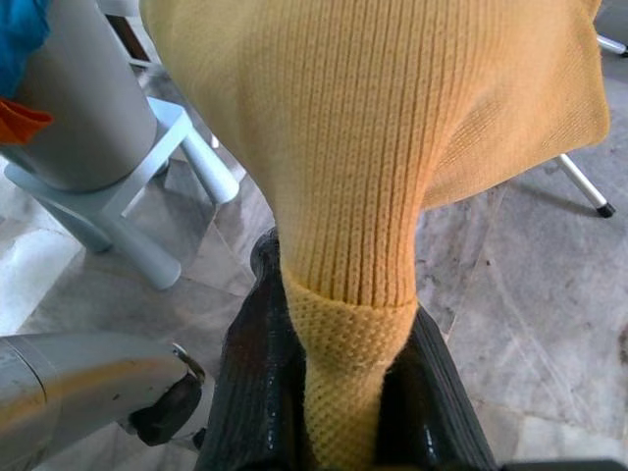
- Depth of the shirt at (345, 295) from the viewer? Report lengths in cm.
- That's 5.6 centimeters.
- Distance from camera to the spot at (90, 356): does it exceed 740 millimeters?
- No
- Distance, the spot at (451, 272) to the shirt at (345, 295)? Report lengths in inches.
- Estimated: 33.8 inches.
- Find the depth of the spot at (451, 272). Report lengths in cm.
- Estimated at 85.8 centimeters.
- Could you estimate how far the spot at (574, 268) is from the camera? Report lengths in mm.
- Depth: 825 millimeters.
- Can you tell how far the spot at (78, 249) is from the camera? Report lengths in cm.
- Its depth is about 101.3 centimeters.
